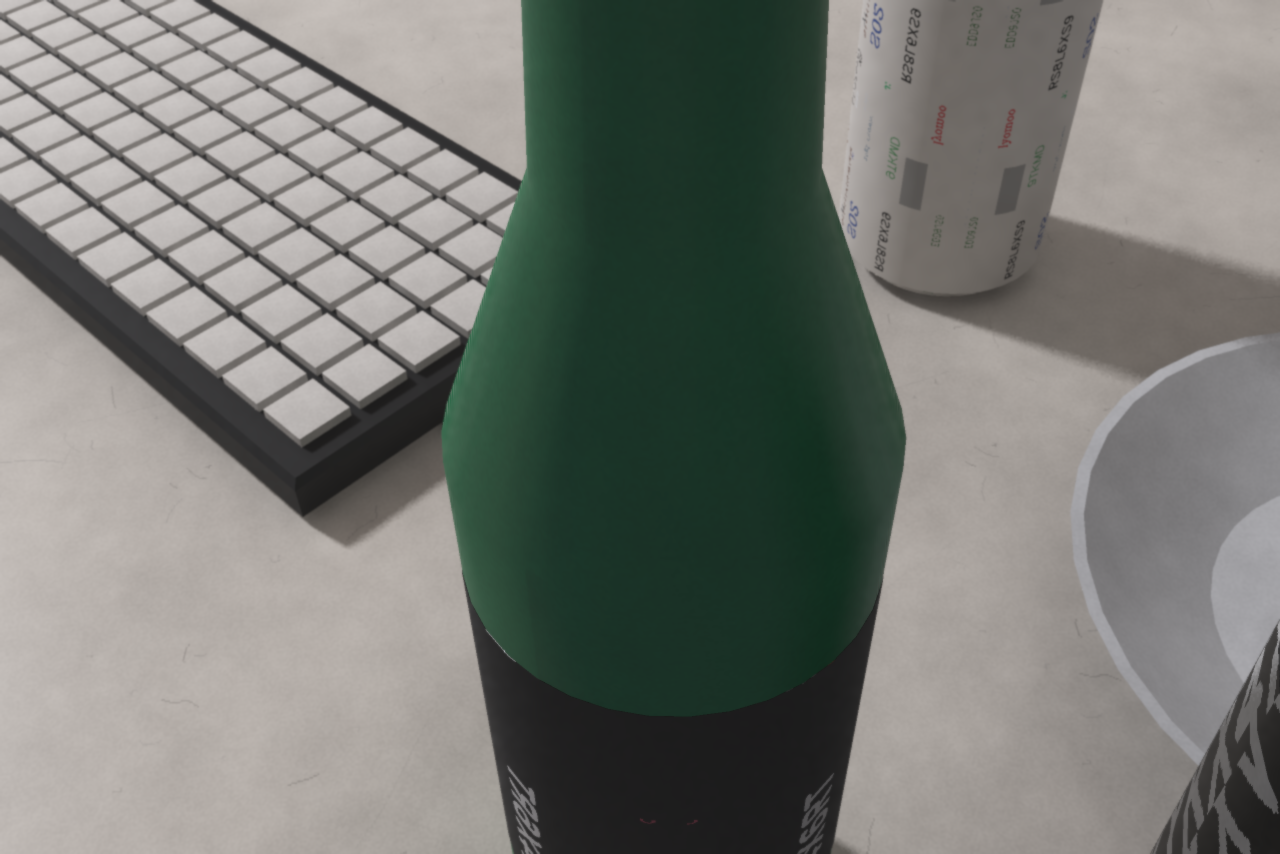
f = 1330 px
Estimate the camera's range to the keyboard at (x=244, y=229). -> 40 cm
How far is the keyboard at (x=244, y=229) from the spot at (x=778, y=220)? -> 30 cm
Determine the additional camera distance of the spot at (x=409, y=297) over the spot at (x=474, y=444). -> 23 cm
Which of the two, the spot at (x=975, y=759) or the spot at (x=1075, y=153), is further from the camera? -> The spot at (x=1075, y=153)
